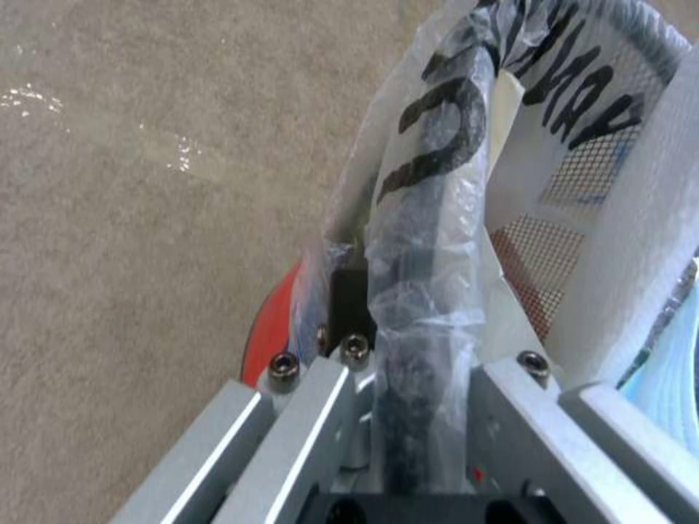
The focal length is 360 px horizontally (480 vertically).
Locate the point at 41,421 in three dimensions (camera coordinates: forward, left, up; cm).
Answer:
(34.4, 29.6, -11.7)

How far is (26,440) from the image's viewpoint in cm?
33.6

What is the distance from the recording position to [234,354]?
415 mm

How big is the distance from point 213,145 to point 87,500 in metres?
0.340

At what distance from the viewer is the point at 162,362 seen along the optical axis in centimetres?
39.1

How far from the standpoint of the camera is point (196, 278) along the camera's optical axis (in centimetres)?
43.2

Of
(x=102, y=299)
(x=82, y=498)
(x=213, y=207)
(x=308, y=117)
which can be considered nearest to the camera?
(x=82, y=498)

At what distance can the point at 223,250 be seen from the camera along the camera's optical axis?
45.3 centimetres

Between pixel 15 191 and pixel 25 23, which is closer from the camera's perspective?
pixel 15 191

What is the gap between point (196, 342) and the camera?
40.7 centimetres

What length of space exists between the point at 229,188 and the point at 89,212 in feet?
0.534

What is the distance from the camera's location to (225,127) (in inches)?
20.29

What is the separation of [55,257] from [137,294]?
9.1cm

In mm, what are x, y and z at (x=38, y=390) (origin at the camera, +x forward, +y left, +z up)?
(351, 305, -97)

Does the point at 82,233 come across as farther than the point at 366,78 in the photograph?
No

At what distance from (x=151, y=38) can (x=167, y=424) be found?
0.424m

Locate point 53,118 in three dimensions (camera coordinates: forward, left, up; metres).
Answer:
(0.448, 0.370, 0.134)

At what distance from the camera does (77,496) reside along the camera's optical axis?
33.4cm

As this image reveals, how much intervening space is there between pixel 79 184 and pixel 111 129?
72mm

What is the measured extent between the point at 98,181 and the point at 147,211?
6.4 centimetres

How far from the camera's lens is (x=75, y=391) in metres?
0.359

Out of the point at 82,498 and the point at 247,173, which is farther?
the point at 247,173

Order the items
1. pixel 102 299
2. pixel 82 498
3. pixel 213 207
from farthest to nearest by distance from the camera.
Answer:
pixel 213 207 → pixel 102 299 → pixel 82 498
